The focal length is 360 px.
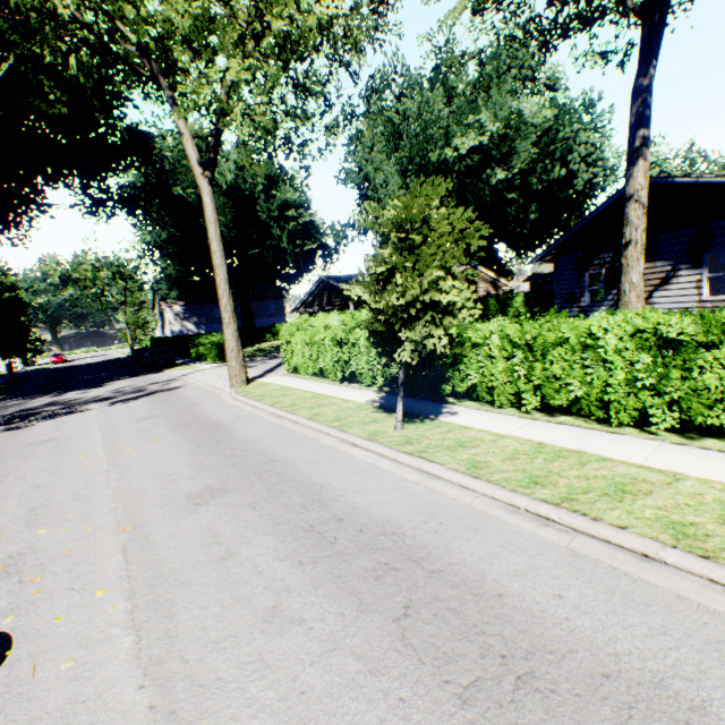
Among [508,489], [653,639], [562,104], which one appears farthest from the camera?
[562,104]

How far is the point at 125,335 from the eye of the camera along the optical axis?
69.6 meters

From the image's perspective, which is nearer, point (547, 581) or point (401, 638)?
point (401, 638)

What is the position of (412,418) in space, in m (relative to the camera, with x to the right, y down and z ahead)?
(1.26, 1.40, 9.03)

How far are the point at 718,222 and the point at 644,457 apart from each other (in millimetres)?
11137

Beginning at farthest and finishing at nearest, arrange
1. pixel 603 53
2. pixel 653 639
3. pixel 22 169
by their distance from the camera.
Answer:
pixel 22 169, pixel 603 53, pixel 653 639

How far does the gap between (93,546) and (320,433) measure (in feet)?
16.0

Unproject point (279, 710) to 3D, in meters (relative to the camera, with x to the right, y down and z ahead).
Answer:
(-0.62, 2.60, 2.70)

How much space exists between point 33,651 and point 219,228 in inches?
610

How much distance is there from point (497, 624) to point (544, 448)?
395 centimetres

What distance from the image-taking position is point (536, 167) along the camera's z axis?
101 ft

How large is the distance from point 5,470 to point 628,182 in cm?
1882

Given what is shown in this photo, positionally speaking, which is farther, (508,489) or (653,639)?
(508,489)

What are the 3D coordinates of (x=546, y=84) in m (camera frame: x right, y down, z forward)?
(18.30, -27.64, 36.03)

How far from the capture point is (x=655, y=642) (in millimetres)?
2912

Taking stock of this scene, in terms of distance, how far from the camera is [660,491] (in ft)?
15.7

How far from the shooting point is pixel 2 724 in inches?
111

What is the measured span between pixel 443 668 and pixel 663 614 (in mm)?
2007

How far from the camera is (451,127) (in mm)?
28422

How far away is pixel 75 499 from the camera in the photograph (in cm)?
677

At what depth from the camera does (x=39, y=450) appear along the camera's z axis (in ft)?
33.5

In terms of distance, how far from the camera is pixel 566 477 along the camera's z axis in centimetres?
540

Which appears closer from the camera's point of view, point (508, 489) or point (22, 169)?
point (508, 489)
